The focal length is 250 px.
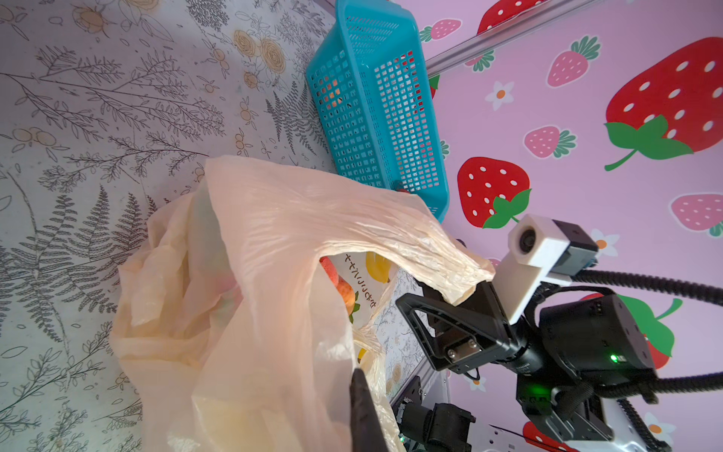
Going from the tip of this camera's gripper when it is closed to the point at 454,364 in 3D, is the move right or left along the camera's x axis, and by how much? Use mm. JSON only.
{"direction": "right", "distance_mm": 91}

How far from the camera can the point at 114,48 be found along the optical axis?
0.215 metres

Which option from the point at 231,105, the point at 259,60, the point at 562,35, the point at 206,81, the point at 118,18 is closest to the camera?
the point at 118,18

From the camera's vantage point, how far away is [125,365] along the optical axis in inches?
7.53

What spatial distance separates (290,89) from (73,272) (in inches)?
12.05

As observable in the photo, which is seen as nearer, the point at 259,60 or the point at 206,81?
the point at 206,81

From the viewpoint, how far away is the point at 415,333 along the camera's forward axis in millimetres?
220

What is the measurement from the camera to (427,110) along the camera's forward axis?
0.509 meters

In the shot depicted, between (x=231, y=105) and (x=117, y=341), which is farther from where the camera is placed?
(x=231, y=105)

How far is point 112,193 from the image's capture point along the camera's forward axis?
210 millimetres

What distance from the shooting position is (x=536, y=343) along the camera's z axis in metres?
0.246

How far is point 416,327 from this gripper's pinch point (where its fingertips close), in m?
0.139

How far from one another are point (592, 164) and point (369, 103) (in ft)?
1.619

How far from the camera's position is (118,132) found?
0.215 meters

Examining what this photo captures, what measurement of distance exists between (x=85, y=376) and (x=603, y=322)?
1.366ft

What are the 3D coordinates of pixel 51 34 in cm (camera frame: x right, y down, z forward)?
(-22.2, -14.2, 18.7)

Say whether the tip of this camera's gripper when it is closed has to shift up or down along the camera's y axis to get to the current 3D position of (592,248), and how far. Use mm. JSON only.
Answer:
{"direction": "up", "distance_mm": 44}

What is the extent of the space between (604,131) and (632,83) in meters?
0.085

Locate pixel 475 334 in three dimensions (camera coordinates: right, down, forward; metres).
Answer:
(0.099, 0.072, 0.200)

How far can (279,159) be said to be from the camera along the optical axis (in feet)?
1.119

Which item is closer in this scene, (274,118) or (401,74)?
(274,118)

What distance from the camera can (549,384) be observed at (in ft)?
0.848

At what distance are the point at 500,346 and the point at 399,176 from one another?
0.448 m

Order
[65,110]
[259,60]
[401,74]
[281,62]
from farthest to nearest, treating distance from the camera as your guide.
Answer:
[401,74]
[281,62]
[259,60]
[65,110]

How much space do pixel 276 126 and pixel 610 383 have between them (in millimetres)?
433

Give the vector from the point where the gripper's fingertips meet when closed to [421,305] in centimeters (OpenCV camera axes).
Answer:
(5.8, 0.0, 10.7)

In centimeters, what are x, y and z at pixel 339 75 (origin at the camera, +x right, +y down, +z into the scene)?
(-1.5, -19.9, 33.2)
